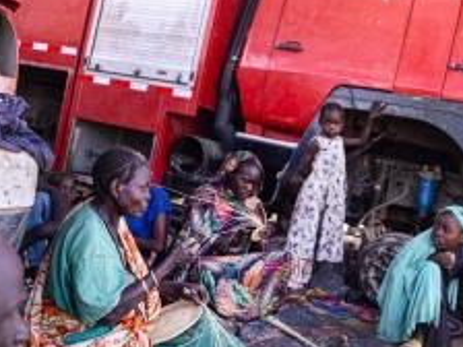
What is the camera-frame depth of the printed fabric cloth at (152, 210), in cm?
374.2
